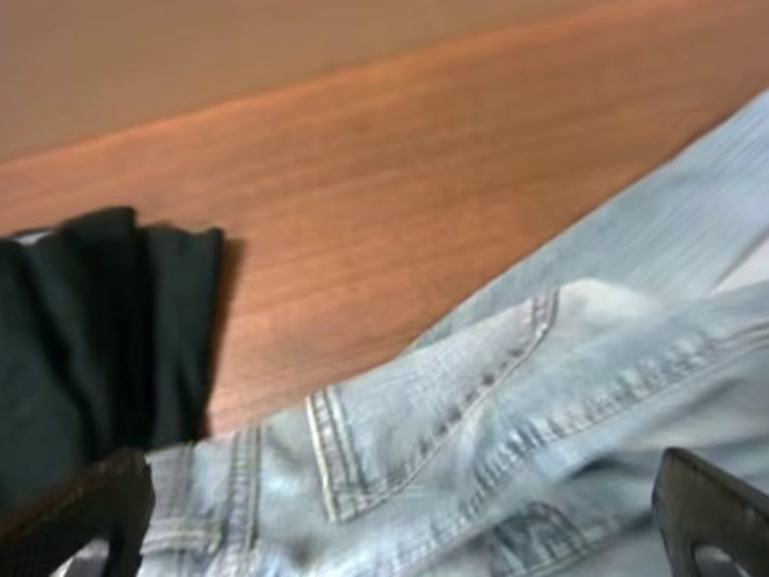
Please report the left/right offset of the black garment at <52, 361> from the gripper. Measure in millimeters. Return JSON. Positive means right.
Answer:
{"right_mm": -185}
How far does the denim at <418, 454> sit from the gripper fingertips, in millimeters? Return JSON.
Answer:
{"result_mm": 154}
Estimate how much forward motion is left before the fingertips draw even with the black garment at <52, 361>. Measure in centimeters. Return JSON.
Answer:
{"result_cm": 15.3}
